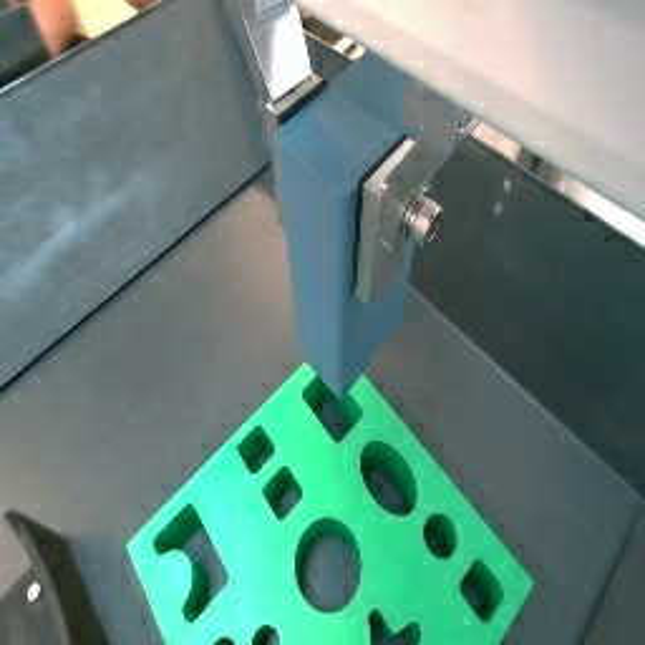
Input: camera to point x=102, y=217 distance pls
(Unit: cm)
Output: Roughly 47.6 cm.
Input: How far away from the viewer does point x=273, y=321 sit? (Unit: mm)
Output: Roughly 470 mm.
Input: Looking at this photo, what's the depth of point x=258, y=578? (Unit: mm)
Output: Roughly 307 mm.
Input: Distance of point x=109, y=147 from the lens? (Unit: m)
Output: Roughly 0.466 m.
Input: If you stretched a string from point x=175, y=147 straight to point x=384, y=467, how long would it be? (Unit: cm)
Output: Roughly 39.7 cm.
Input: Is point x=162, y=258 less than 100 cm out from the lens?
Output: Yes.
